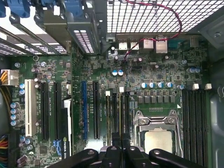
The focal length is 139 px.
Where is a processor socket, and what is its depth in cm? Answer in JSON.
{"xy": [157, 135], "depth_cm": 21.6}
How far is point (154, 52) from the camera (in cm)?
20.4
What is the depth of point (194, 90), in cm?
21.6
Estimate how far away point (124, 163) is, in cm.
11.6
